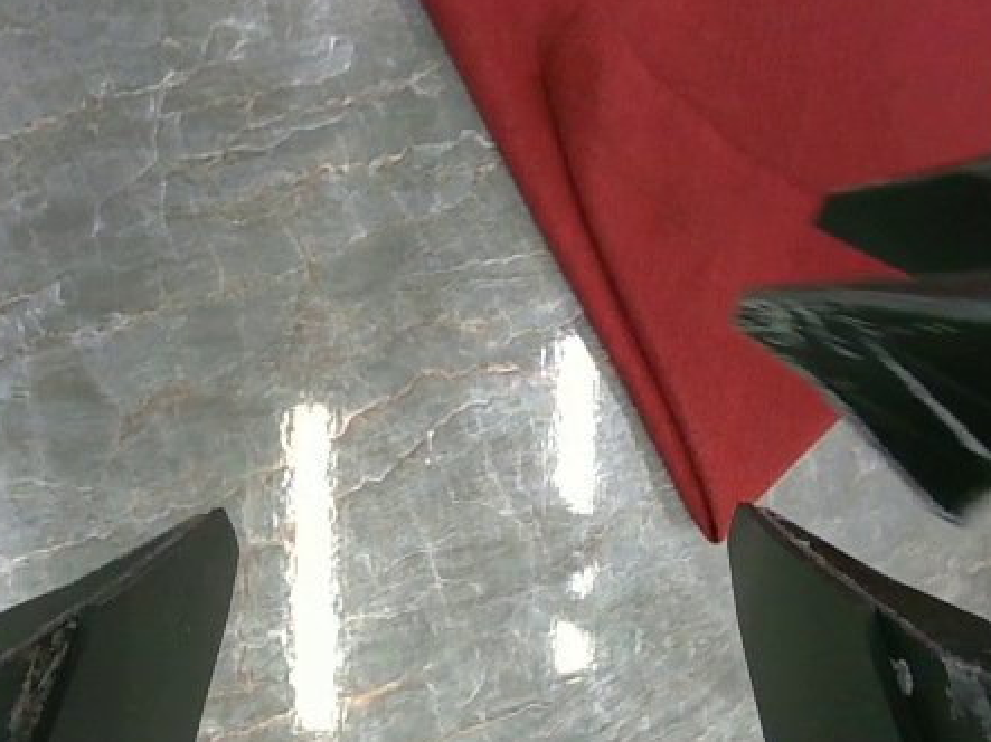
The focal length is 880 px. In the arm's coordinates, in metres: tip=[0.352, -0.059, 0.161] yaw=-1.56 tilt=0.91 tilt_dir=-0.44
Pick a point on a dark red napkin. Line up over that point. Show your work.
Dark red napkin: pixel (692, 56)
Where the gripper would land: (252, 442)
Error right in the image ≈ 0.179 m
Error up in the image ≈ 0.145 m
Image right, in the arm's axes = (cos(yaw), sin(yaw)) = (cos(-1.56), sin(-1.56)) = (0.011, -1.000)
Image up, in the arm's axes = (-sin(yaw), cos(yaw)) = (1.000, 0.011)
Move = error right × image right + error up × image up = 0.179 × (0.011, -1.000) + 0.145 × (1.000, 0.011) = (0.147, -0.177) m
New position = tip + move = (0.352, -0.059) + (0.147, -0.177) = (0.499, -0.236) m
Length of the move = √(0.147² + (-0.177)²) = 0.230 m
Lined up to begin with (within 0.02 m)? 0.230 ≥ 0.02, so no
